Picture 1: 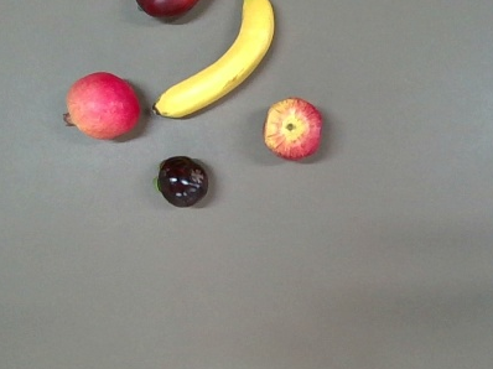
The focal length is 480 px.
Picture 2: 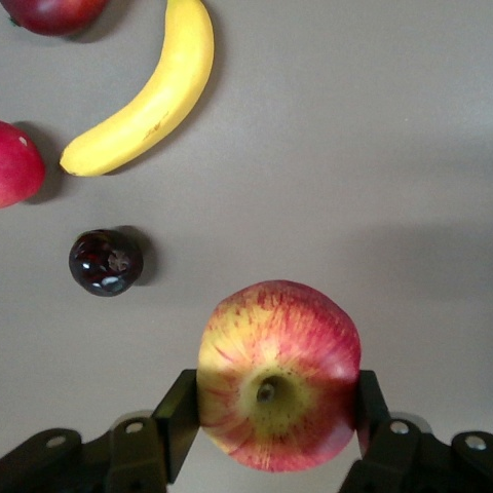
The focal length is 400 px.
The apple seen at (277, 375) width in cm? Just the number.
5.9

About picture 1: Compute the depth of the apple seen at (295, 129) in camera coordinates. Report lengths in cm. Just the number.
53.4

